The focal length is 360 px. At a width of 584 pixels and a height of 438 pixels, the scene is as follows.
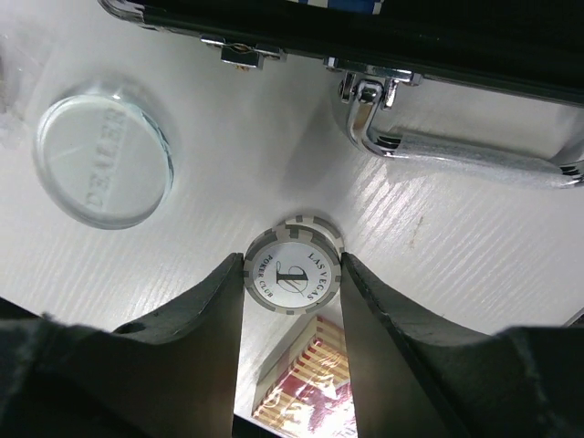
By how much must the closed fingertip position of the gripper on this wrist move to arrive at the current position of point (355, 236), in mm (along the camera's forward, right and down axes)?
(28, 31, -9)

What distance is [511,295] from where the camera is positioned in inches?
7.31

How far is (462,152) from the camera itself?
152mm

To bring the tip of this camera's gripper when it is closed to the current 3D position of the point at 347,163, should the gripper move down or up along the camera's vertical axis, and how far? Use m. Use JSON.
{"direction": "up", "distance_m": 0.043}

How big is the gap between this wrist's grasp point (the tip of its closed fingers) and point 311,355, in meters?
0.06

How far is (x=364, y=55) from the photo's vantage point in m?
0.12

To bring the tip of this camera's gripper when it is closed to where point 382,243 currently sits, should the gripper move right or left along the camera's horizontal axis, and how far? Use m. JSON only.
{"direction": "right", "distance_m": 0.044}

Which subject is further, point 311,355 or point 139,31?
point 311,355

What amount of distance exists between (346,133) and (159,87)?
0.09 metres

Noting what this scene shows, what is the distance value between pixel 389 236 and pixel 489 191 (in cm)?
5.1

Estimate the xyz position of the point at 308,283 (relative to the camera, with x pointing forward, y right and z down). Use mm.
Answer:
(141, 5, 25)

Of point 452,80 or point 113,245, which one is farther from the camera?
point 113,245

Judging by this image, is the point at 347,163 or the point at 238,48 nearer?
the point at 238,48

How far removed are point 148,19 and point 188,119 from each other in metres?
0.05

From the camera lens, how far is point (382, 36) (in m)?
0.11

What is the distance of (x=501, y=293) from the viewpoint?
18.5 cm

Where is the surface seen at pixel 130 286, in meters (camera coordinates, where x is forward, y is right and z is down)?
(0.195, -0.091, 0.036)

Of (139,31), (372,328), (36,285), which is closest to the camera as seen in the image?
(372,328)

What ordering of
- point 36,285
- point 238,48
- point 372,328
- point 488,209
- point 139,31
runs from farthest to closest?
point 36,285 → point 488,209 → point 139,31 → point 238,48 → point 372,328

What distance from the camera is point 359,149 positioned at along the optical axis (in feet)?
0.51

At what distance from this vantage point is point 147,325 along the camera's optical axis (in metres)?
0.07

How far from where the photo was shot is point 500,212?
0.557 ft

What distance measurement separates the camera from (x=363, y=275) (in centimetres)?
11.6

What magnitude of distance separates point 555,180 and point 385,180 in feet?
0.23

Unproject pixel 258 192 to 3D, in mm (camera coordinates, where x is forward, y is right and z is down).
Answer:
(172, -18, -13)

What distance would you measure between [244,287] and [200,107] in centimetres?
9.4

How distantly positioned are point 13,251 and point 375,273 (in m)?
0.19
